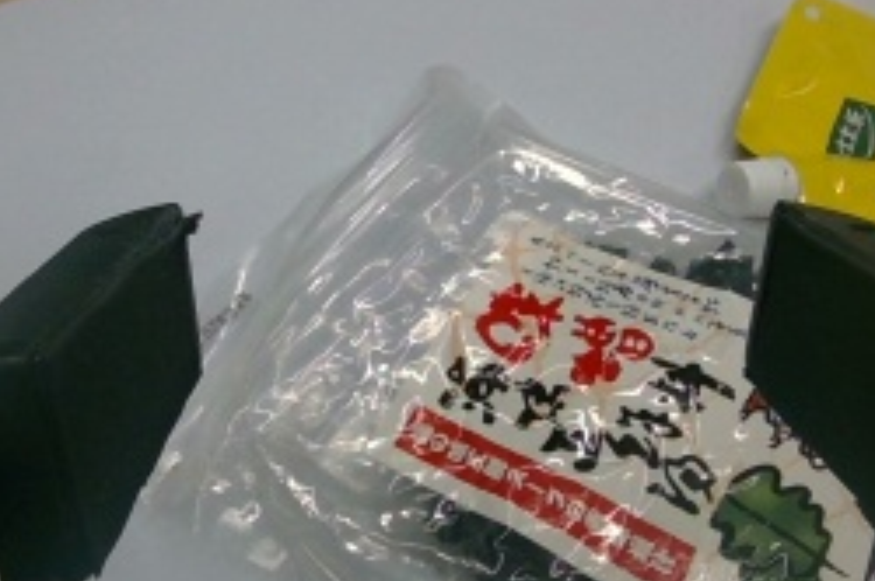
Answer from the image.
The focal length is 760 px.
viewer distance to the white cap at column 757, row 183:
26.1 centimeters
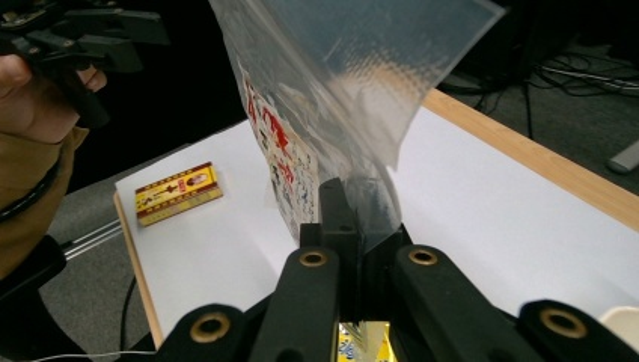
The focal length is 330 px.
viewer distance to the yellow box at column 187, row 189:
47.7 centimeters
